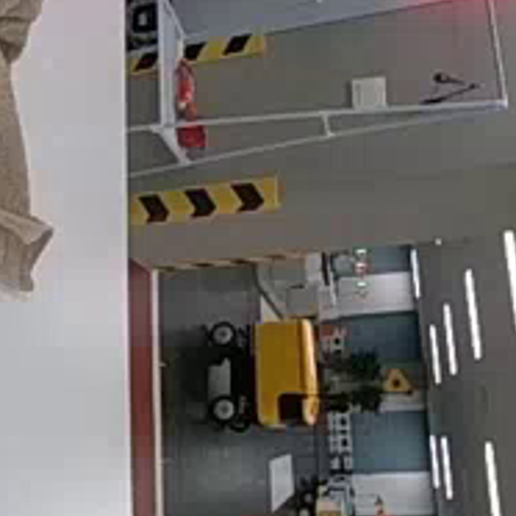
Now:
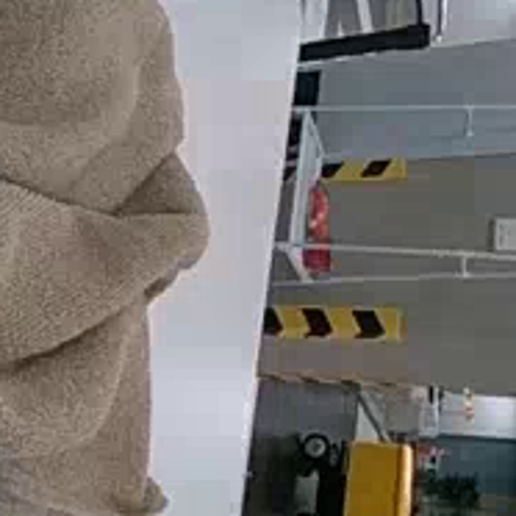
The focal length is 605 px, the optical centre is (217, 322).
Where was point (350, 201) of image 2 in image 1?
[216, 80]
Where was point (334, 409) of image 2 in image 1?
[237, 300]
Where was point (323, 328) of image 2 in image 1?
[207, 207]
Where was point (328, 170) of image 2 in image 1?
[191, 51]
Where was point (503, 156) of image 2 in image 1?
[352, 18]
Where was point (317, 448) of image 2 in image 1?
[224, 335]
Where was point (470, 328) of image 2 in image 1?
[339, 186]
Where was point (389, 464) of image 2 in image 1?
[291, 338]
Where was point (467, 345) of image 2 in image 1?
[339, 203]
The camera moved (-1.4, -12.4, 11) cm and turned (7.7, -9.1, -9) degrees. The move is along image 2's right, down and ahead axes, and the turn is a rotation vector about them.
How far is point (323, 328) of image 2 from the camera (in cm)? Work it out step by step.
Same point in image 1: (207, 207)
Lens distortion: small
With the camera's turn undone = (207, 207) rotated by (-7.7, 9.1, 9) degrees = (315, 296)
Parallax in y = 296 - 328 = -32 px
Pixels from centre = 296 - 322 = -26 px
Depth = (focal length * move down - pixels from centre * move ahead) / parallax = (605 * (-12.4) - (-26) * 11) / (-32) = (-7502 - (-286)) / (-32) = -7216 / (-32) = 225.5 cm
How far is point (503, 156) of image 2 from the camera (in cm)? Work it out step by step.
Same point in image 1: (352, 18)
Lens distortion: small
With the camera's turn undone = (352, 18) rotated by (-7.7, 9.1, 9) degrees = (487, 132)
Parallax in y = 132 - 156 = -24 px
Pixels from centre = 132 - 322 = -190 px
Depth = (focal length * move down - pixels from centre * move ahead) / parallax = (605 * (-12.4) - (-190) * 11) / (-24) = (-7502 - (-2090)) / (-24) = -5412 / (-24) = 225.5 cm
